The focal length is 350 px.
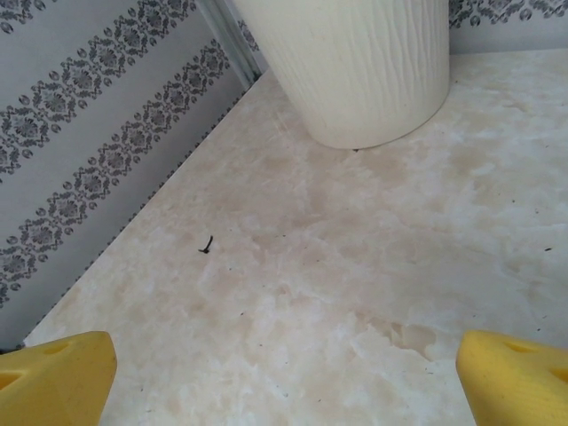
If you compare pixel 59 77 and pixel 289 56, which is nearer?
pixel 289 56

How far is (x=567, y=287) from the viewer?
0.919 ft

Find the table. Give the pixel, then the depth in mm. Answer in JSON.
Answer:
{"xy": [355, 266], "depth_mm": 376}

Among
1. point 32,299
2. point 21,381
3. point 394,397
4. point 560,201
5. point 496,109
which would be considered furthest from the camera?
point 32,299

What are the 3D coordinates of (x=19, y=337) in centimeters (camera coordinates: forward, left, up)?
(59.8, 45.8, -21.0)

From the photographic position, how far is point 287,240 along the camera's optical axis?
440 millimetres

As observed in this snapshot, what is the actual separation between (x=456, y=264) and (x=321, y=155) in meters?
0.251

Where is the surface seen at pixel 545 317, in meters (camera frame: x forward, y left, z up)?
(0.274, -0.208, -0.080)

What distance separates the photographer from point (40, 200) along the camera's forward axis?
0.576 m

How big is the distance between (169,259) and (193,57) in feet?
1.460

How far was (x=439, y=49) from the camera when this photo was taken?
411mm

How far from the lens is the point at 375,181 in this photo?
438 millimetres

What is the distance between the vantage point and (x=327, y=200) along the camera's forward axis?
1.488 feet

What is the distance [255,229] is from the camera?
47.7cm

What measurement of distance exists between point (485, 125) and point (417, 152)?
0.083 meters

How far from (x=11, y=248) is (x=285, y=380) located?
1.674 ft

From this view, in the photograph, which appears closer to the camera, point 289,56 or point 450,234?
point 450,234

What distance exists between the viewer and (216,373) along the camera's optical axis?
1.204 ft
